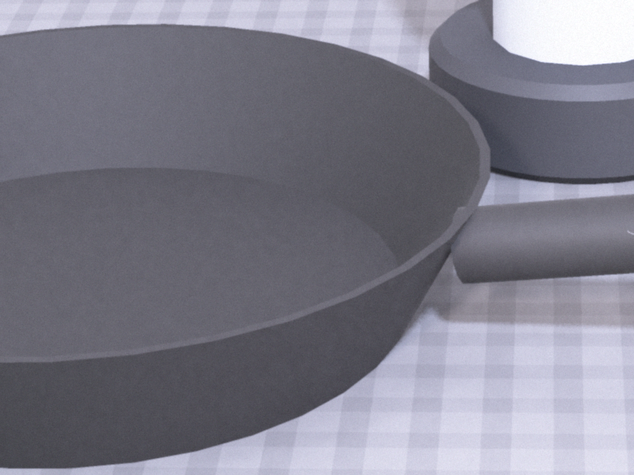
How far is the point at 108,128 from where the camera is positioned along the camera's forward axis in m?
0.82

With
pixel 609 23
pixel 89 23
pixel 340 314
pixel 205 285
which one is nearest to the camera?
pixel 340 314

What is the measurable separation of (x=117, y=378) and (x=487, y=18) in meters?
0.28

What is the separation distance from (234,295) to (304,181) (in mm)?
78

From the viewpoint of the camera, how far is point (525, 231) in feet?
2.19

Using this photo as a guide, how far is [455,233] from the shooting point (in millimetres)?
666

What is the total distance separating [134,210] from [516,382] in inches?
6.40

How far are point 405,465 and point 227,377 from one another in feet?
0.18

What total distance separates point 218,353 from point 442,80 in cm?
22.2

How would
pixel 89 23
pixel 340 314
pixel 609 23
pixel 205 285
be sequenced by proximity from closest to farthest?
pixel 340 314
pixel 205 285
pixel 609 23
pixel 89 23

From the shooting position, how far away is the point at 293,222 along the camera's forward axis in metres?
0.77

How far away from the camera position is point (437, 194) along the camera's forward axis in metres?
0.73

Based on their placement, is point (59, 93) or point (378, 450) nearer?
point (378, 450)

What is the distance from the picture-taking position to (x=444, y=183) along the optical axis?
73.3cm

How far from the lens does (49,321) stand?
0.72m

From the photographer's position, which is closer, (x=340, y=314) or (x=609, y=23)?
(x=340, y=314)

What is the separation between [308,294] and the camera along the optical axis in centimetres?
72.7

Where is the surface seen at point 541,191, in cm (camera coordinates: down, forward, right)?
(-1.5, 79.6, 7.3)

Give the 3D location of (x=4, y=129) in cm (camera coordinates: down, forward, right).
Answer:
(-3.6, 81.4, -10.4)

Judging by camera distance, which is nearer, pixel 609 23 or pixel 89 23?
pixel 609 23

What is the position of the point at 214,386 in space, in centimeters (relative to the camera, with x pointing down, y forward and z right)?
(3.9, 63.2, -2.7)

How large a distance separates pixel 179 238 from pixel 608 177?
14.2 centimetres

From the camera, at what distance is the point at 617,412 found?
66.4 cm
